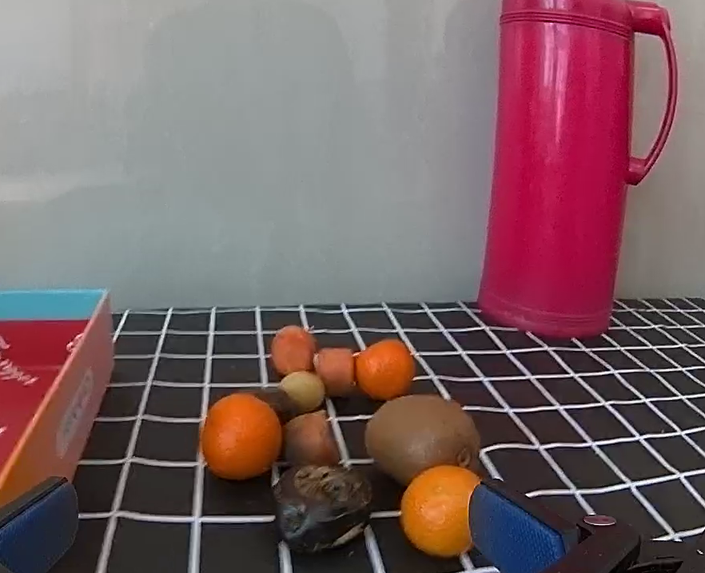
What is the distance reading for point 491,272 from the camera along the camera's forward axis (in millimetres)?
551

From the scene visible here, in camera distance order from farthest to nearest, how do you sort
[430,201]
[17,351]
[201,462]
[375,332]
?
[430,201] → [375,332] → [17,351] → [201,462]

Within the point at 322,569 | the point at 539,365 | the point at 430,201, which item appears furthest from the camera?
the point at 430,201

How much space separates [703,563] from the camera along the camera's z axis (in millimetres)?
75

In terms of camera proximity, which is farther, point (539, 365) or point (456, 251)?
point (456, 251)

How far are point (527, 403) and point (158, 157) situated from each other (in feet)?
1.25

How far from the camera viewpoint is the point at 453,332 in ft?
1.67

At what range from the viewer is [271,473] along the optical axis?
0.969 feet

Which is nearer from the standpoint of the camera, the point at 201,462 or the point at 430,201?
the point at 201,462

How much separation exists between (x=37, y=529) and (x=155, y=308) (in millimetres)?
437

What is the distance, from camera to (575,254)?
50.2cm

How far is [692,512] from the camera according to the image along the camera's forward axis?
10.71 inches

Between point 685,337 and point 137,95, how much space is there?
0.57 m

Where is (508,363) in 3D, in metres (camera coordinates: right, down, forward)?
(0.122, 0.057, 0.452)

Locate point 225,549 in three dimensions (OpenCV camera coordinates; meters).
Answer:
(-0.053, 0.113, 0.237)

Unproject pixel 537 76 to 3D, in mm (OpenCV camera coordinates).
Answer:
(161, -180, 475)

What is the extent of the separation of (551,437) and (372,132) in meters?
0.33

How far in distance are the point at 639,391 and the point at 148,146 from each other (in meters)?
0.47

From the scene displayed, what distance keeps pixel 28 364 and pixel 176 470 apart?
0.561 feet

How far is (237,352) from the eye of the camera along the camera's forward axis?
0.44 m

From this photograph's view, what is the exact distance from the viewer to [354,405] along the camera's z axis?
374 mm

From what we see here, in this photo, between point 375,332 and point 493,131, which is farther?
point 493,131

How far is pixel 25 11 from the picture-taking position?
17.99 inches
